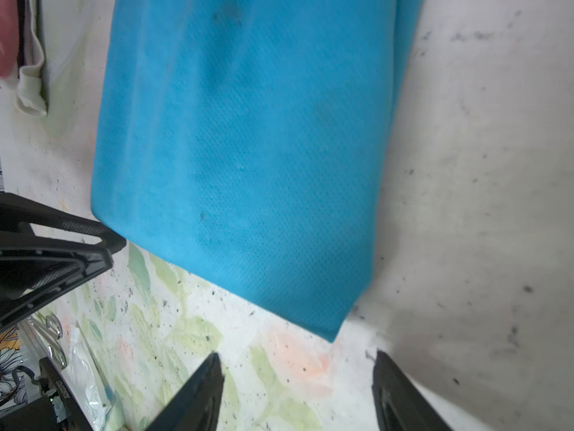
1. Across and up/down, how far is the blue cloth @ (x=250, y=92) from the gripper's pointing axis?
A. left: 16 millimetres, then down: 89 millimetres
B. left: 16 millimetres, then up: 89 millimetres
B
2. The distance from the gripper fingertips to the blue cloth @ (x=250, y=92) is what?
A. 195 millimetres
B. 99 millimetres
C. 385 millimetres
B
